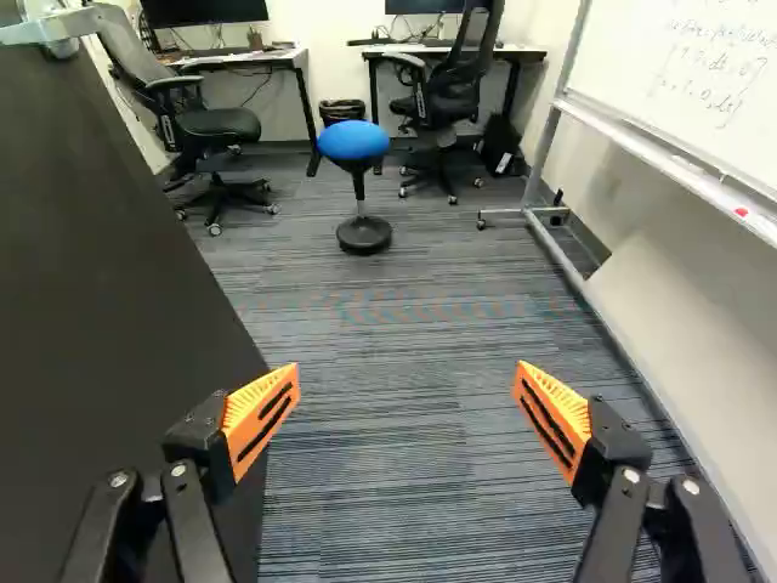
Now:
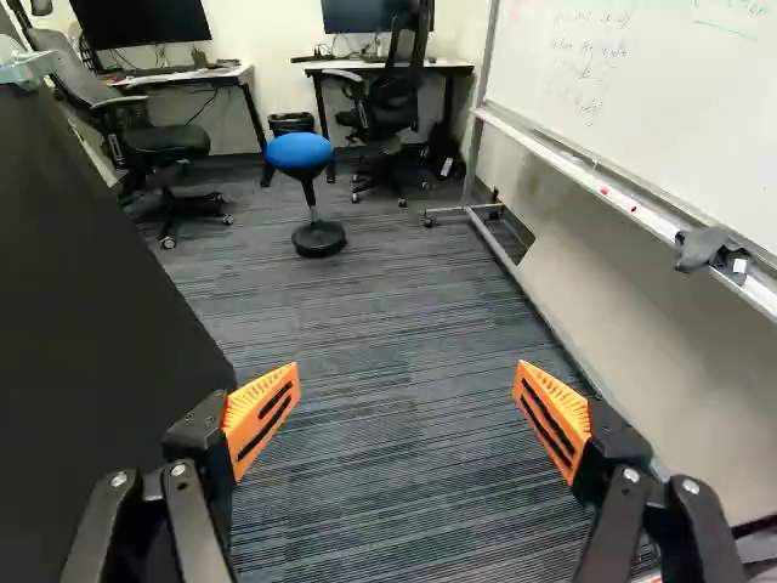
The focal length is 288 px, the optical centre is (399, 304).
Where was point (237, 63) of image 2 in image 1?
[292, 46]
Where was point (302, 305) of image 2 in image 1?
[343, 307]
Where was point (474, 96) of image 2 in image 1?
[546, 85]
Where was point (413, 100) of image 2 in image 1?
[475, 88]
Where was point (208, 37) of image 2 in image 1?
[265, 17]
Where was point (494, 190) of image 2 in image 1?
[558, 191]
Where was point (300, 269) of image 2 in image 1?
[343, 266]
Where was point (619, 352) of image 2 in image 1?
[719, 405]
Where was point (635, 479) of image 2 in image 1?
on the gripper
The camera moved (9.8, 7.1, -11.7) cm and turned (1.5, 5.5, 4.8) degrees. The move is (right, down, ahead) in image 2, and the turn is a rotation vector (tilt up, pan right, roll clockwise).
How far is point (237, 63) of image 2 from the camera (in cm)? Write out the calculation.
In image 1: (292, 46)
Lens distortion: small
Corrected for the turn = (292, 46) rotated by (-1.5, -5.5, -4.8) degrees = (240, 59)
Disparity in y = 59 - 63 = -4 px, too small to triangulate
Depth by eye ≈ 222.8 cm
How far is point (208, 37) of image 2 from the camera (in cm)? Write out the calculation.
In image 1: (265, 17)
Lens distortion: small
Corrected for the turn = (265, 17) rotated by (-1.5, -5.5, -4.8) degrees = (209, 30)
Disparity in y = 30 - 37 = -7 px, too small to triangulate
Depth by eye ≈ 202.6 cm
